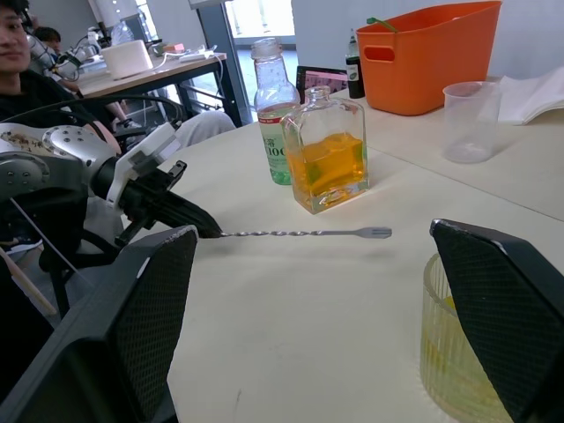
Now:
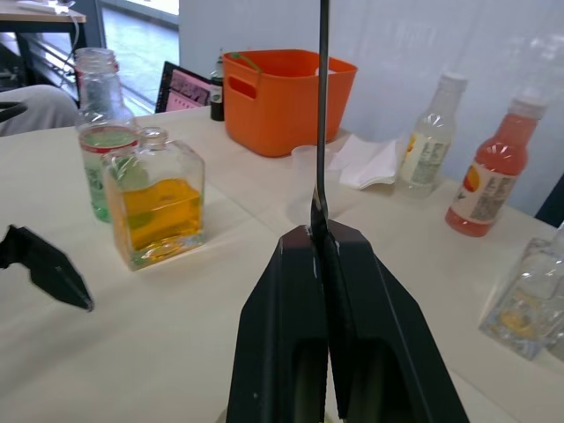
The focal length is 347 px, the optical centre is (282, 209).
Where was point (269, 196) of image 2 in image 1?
[422, 146]
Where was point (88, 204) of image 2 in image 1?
[268, 172]
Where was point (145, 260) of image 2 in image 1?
[321, 205]
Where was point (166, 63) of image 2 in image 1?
[299, 68]
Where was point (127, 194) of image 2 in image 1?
[304, 146]
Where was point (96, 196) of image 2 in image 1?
[275, 162]
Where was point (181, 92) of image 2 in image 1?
hidden
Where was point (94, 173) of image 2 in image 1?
[272, 141]
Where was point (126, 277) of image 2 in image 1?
[310, 218]
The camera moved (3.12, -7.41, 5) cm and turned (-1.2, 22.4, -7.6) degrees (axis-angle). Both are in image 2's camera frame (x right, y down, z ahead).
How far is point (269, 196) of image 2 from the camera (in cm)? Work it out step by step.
Same point in image 1: (422, 146)
Lens distortion: small
With the camera's turn undone = (422, 146) rotated by (1.2, -22.4, 7.6) degrees = (287, 153)
Shift in y = 153 − 196 = -43 px
Pixels from centre = 153 − 209 = -56 px
Depth = (focal length × move down − pixels from centre × move ahead) ÷ shift = (347 × (-7.41) − (-56) × 5) ÷ (-43) = (-2571.27 − (-280)) ÷ (-43) = -2291.27 ÷ (-43) = 53.3 cm
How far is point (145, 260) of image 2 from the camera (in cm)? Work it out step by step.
Same point in image 1: (321, 205)
Lens distortion: small
With the camera's turn undone = (321, 205) rotated by (1.2, -22.4, 7.6) degrees = (184, 193)
Shift in y = 193 − 260 = -67 px
Pixels from centre = 193 − 209 = -16 px
Depth = (focal length × move down − pixels from centre × move ahead) ÷ shift = (347 × (-7.41) − (-16) × 5) ÷ (-67) = (-2571.27 − (-80)) ÷ (-67) = -2491.27 ÷ (-67) = 37.2 cm
